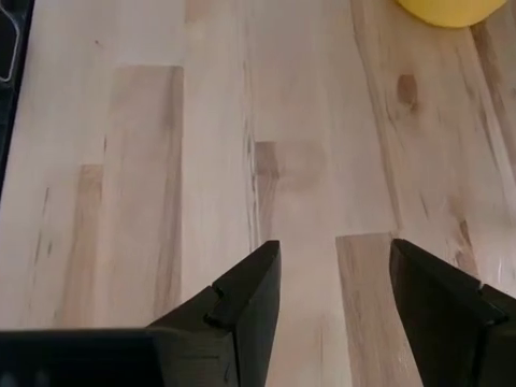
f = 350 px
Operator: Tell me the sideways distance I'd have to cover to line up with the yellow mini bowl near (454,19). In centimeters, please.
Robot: Probably 9.9 cm to the right.
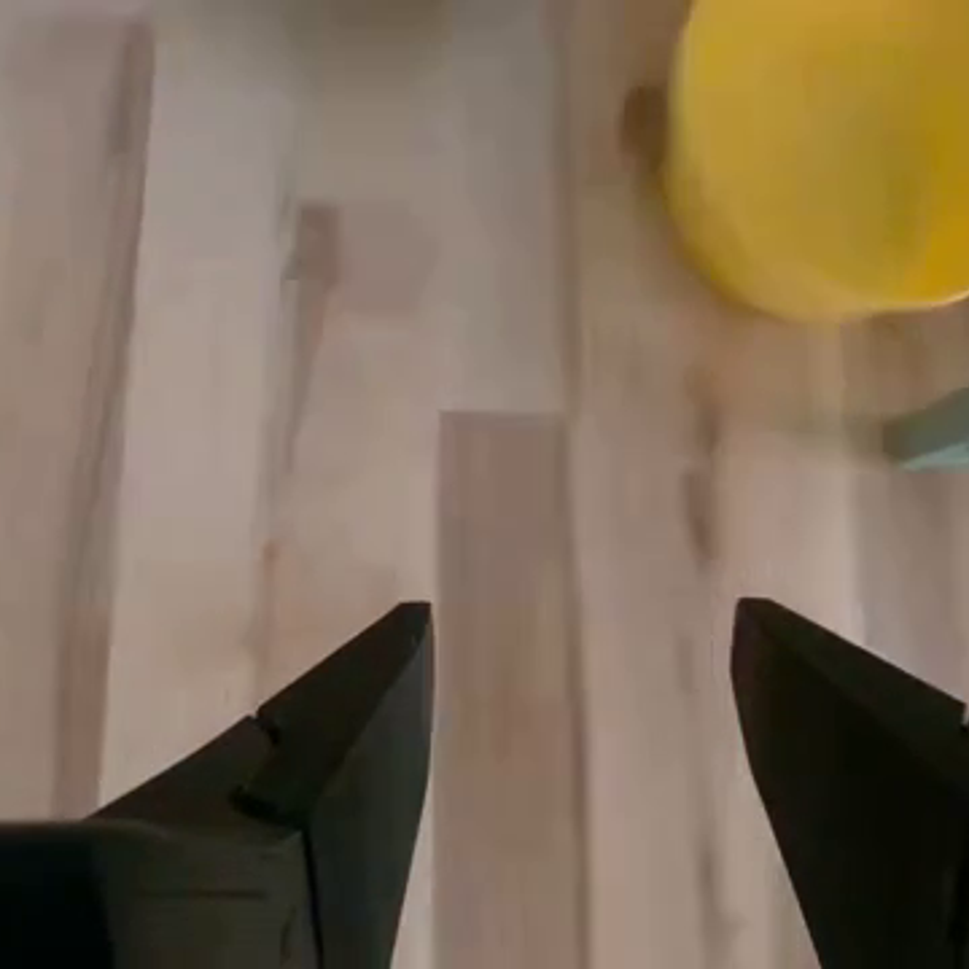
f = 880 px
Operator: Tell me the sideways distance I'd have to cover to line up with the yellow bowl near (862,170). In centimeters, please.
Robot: Probably 10.8 cm to the right.
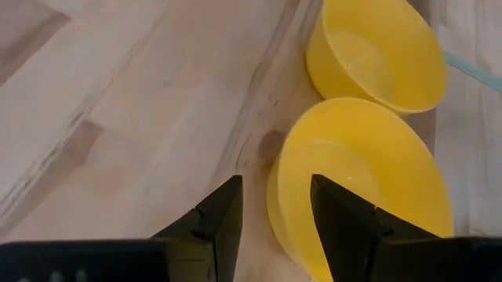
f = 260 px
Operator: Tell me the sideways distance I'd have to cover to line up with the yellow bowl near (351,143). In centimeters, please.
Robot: Probably 5.7 cm to the right.
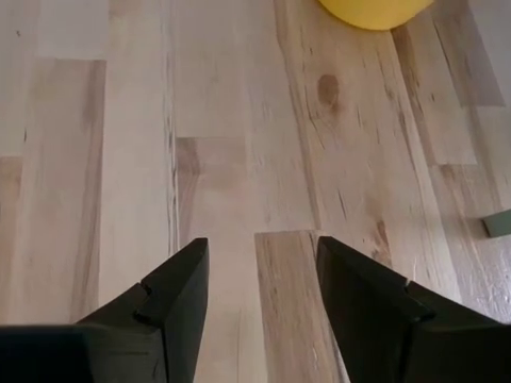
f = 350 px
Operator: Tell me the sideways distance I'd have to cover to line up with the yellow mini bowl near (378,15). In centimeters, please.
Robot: Probably 9.5 cm to the right.
